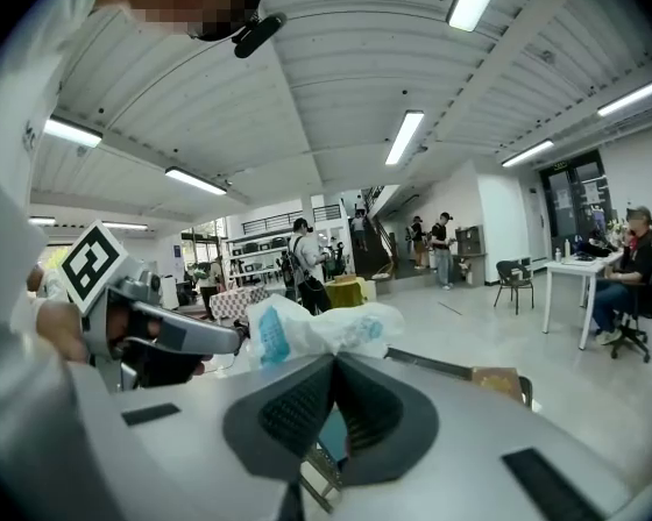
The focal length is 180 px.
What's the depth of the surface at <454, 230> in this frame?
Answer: about 3.841 meters
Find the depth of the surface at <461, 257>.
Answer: about 3.341 meters
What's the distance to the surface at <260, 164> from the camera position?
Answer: about 2.627 meters
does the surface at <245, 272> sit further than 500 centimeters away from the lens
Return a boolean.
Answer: false
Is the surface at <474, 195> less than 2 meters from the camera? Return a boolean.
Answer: false
